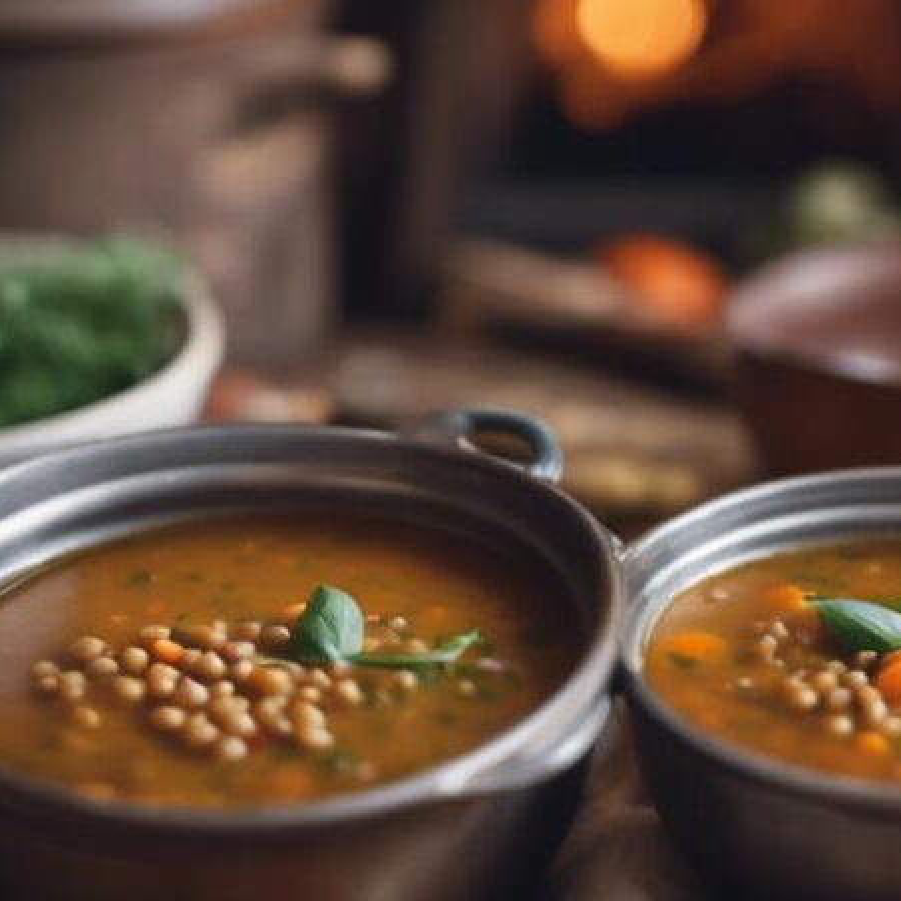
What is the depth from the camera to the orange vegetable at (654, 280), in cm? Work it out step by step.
Edges: (597, 258), (725, 297)
Actual span across the line of sight ≈ 5.3 cm
Span in pixels = √((725 - 597)² + (297 - 258)²) = 134 px
Focal length ≈ 3530 px
Depth = focal length · actual span / span in pixels = 3530 · 5.3 / 134 = 139.6 cm
